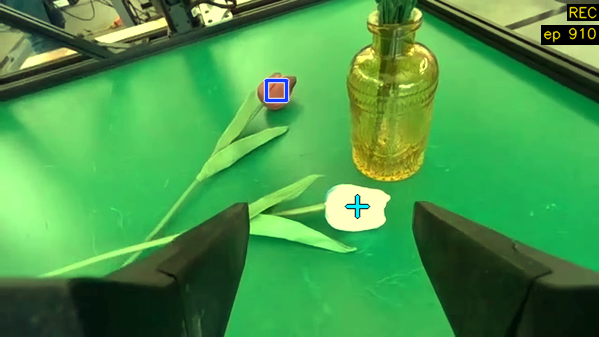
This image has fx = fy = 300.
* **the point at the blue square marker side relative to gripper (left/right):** left
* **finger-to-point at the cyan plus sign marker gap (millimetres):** 121
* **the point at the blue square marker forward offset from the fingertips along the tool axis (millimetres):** 247
